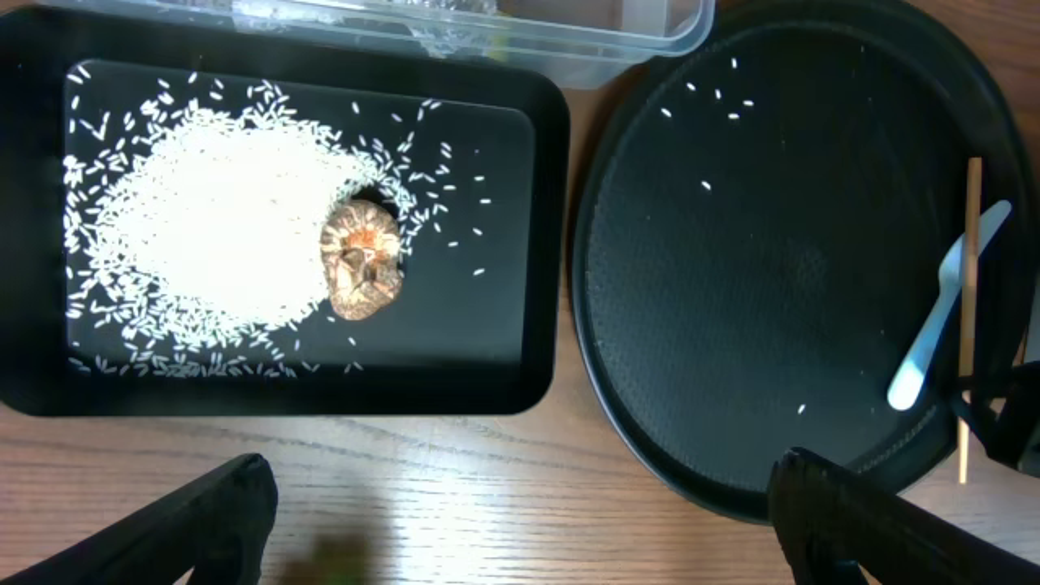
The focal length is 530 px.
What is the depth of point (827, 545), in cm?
8.1
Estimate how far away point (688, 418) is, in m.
0.360
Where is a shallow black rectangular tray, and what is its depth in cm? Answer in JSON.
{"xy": [457, 346], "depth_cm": 32.3}
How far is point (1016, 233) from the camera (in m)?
0.399
